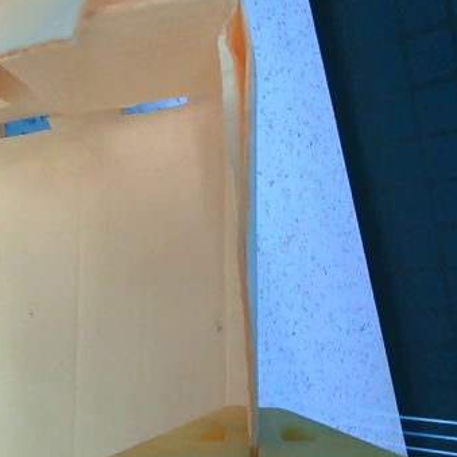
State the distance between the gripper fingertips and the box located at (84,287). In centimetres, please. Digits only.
7.2
